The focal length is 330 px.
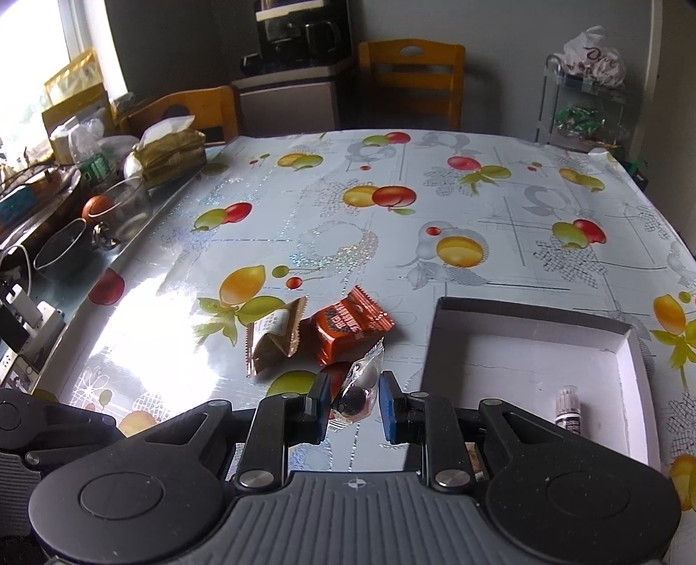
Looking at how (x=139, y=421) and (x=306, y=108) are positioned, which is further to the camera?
(x=306, y=108)

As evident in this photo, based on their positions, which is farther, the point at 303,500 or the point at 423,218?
the point at 423,218

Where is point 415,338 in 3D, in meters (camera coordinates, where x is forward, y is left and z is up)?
(0.289, -0.060, -0.049)

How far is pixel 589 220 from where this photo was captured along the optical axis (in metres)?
0.383

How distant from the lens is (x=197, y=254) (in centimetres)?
41.3

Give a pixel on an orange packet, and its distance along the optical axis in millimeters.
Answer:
(350, 325), 281 millimeters

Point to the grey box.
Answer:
(439, 334)

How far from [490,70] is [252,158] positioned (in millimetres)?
1149

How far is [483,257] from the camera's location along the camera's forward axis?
1.150 ft

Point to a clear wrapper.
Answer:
[361,385]

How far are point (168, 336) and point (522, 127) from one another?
155.2 cm

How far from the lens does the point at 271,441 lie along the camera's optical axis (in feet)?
0.224

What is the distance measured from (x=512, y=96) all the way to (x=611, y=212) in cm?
109.5

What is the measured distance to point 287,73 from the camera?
102.5 centimetres

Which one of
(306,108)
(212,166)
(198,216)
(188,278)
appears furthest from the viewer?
(306,108)

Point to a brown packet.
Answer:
(274, 339)

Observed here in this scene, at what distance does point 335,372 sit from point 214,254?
241 millimetres

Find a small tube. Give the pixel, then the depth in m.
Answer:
(568, 405), 0.198 m

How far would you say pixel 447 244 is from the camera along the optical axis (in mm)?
372

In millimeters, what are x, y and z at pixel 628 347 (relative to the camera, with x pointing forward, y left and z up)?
(217, -254, -55)

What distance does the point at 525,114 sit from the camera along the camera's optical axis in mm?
1201

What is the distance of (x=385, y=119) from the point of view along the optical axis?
51.35 inches
